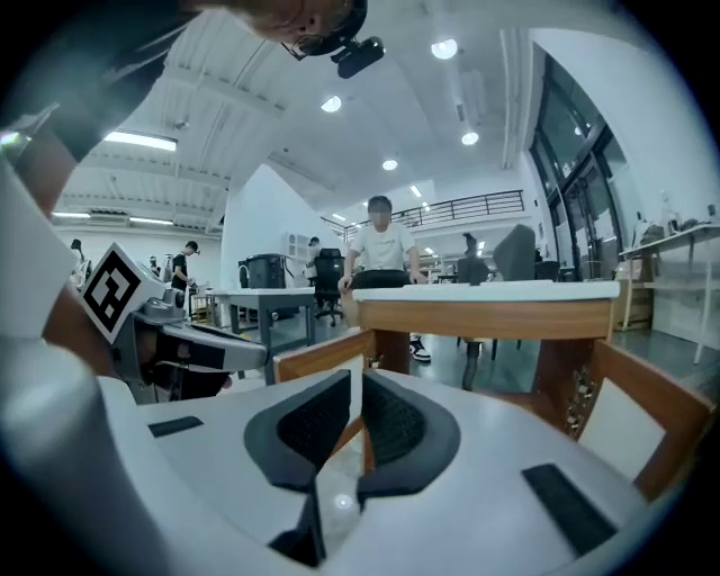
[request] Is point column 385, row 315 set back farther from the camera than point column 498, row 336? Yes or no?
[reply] Yes.
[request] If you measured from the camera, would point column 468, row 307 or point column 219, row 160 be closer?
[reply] Point column 468, row 307.
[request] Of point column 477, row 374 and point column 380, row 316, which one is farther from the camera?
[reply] Point column 477, row 374.
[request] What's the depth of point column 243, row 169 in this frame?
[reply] 188.5 centimetres.
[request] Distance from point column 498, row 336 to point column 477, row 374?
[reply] 76.6 centimetres.
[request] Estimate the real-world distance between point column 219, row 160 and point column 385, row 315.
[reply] 294.2 centimetres.
